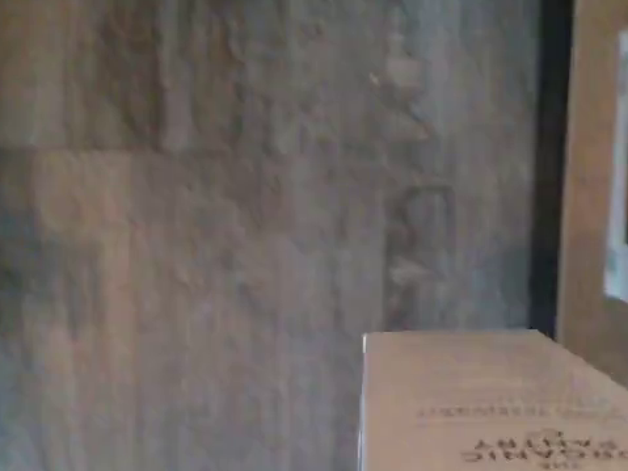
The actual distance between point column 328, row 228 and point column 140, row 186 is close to 4.2 inches.
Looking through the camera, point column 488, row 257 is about 17.5 inches away.
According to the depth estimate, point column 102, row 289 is 17.8 inches from the camera.
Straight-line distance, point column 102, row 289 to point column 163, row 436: 3.6 inches.
